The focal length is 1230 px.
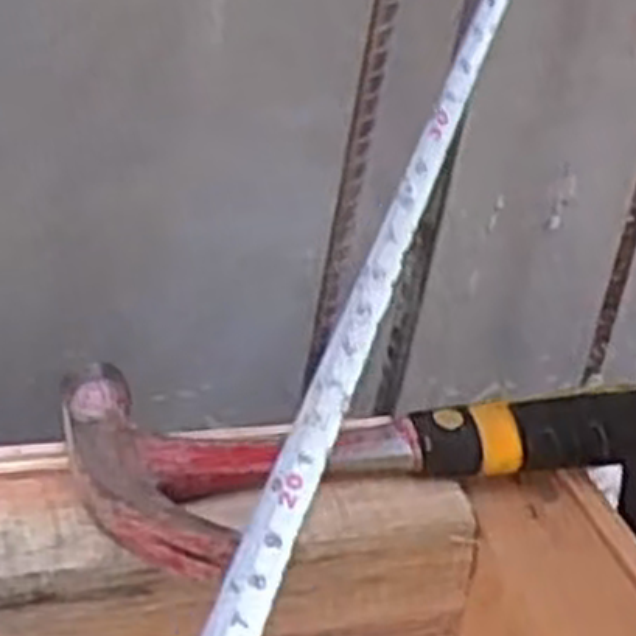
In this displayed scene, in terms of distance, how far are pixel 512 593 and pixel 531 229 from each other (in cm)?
26.4

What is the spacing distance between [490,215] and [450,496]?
0.720 feet

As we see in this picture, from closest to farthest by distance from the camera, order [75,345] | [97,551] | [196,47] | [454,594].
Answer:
[97,551] < [454,594] < [196,47] < [75,345]

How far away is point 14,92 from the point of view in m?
0.52

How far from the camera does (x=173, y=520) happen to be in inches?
15.63

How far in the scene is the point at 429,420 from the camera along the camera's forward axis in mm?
459

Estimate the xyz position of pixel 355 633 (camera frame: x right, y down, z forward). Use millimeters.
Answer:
(13, 114, 456)

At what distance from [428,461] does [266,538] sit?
163 millimetres

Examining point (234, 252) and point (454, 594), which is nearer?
point (454, 594)

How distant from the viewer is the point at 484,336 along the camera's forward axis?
685 millimetres

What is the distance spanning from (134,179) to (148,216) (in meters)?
0.02

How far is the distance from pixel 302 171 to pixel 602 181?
0.17 m

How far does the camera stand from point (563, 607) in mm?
424

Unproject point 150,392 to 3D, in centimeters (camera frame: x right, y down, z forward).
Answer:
(-8.5, 3.8, 62.4)

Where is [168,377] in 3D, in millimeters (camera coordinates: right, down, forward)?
(-76, 30, 623)

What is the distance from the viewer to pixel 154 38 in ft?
1.74

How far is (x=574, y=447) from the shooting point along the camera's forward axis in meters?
0.47

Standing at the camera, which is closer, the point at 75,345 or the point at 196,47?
the point at 196,47

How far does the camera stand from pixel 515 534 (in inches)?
17.78

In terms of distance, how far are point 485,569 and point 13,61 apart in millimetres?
281

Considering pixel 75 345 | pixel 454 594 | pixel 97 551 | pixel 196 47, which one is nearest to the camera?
pixel 97 551

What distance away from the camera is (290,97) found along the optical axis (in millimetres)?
566

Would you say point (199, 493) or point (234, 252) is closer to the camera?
point (199, 493)
